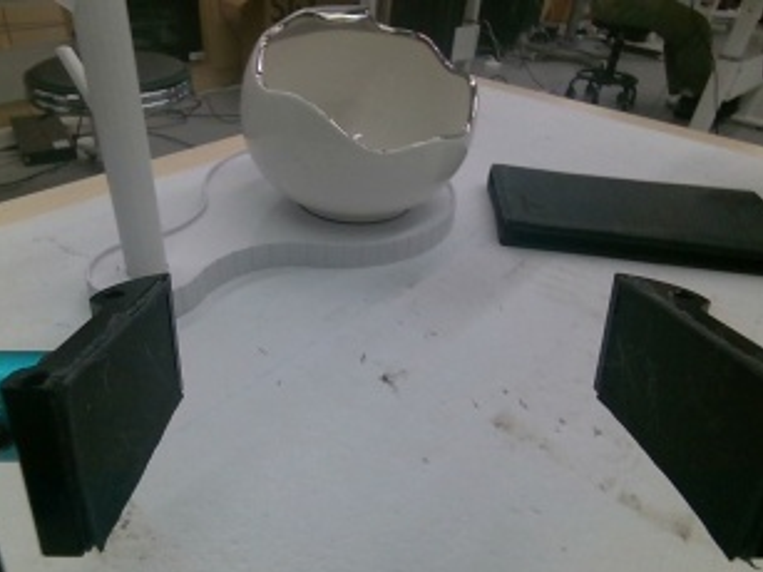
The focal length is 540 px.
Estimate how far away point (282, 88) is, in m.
0.320
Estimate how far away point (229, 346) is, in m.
0.248
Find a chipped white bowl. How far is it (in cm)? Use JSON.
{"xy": [356, 98], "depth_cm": 35.5}
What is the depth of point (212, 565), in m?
0.166
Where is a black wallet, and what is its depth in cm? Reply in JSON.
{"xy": [682, 225], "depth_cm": 33.7}
